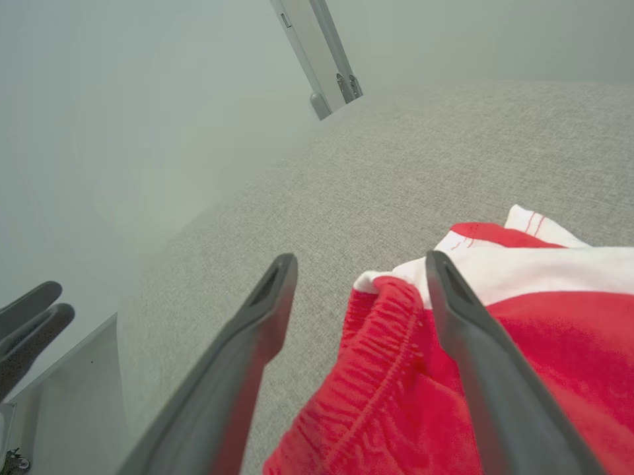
From the camera, how far is the surface at (176, 171) (meters)?
Answer:
0.933
Between the surface at (8, 237) and the surface at (314, 180), which is nearer the lens?
Answer:
surface at (314, 180)
Do you think the surface at (321, 77) or the surface at (337, 314) is closer to the camera?
Answer:
surface at (337, 314)
Is the surface at (150, 115) more distant from the camera than 0.4 m? Reply YES or NO.
Answer:
YES.
Please tell me the depth of the surface at (349, 186) as seen from the camera. Measure in meters.
Answer:
0.300
I need the actual distance from the surface at (337, 314) to the surface at (314, 180), not the on-screen one. Measure in meters.
Answer:
0.177
